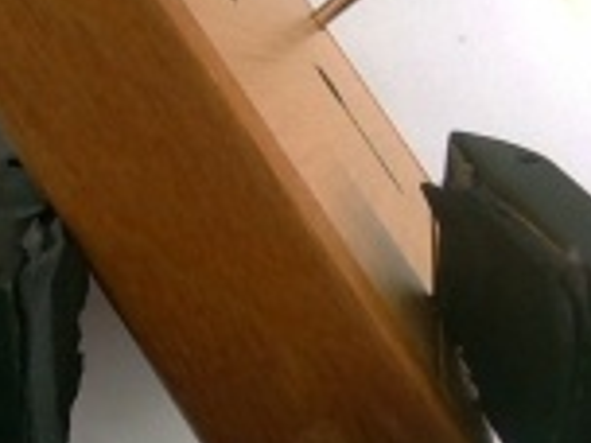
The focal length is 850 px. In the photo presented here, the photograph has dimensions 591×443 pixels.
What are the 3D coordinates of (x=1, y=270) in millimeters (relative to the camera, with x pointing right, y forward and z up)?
(-25, 71, -4)

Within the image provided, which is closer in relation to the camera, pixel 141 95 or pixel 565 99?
pixel 141 95

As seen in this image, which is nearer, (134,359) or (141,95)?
(141,95)

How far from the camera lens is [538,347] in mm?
80

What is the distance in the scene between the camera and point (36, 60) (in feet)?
0.245

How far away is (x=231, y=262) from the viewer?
77 mm

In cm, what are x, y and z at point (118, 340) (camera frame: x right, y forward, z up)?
(-3.5, 16.7, -2.3)

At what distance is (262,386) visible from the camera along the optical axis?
0.258 feet

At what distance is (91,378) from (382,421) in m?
0.095

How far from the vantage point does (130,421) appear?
16.2cm

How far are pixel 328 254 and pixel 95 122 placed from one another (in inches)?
0.96

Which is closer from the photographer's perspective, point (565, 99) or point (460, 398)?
point (460, 398)

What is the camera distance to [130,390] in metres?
0.165

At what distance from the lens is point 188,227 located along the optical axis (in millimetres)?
77

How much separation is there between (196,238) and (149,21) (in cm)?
2.0

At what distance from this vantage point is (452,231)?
3.81 inches

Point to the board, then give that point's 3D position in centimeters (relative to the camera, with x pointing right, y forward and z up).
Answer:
(149,79), at (-1.3, 7.5, 1.3)
